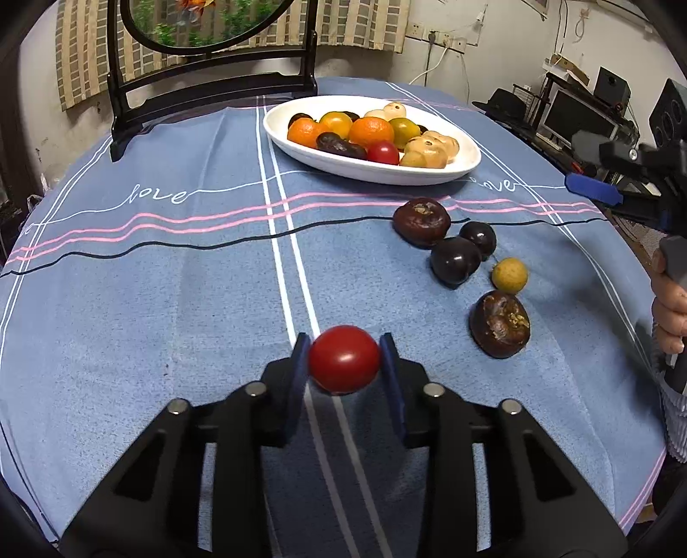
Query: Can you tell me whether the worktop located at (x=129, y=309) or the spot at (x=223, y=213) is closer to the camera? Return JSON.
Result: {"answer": "worktop located at (x=129, y=309)"}
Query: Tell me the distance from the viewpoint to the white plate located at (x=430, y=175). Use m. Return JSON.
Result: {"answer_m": 0.199}
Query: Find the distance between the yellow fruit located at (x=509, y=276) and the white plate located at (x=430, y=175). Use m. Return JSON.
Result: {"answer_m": 0.102}
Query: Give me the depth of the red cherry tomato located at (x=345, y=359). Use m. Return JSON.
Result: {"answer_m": 0.104}
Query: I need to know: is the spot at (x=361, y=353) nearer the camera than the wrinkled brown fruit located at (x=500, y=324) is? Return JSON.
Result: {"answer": true}
